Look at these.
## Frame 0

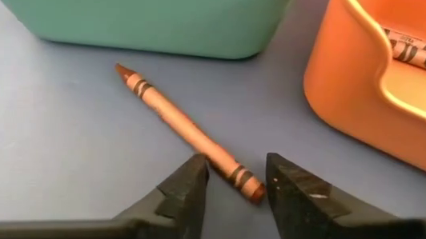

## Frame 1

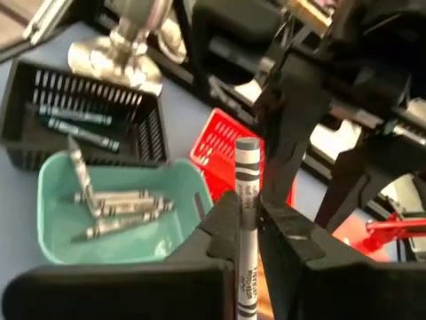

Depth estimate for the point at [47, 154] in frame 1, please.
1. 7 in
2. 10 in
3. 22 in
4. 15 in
2
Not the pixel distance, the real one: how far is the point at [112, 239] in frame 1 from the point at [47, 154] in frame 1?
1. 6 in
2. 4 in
2
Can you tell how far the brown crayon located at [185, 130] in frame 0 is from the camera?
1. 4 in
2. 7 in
1
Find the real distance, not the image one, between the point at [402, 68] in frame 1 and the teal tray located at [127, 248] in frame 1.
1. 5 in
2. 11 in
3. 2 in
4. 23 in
2
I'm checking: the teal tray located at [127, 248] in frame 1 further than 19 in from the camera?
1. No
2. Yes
1
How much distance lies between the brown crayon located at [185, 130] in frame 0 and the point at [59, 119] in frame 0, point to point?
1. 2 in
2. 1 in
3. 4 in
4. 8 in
1
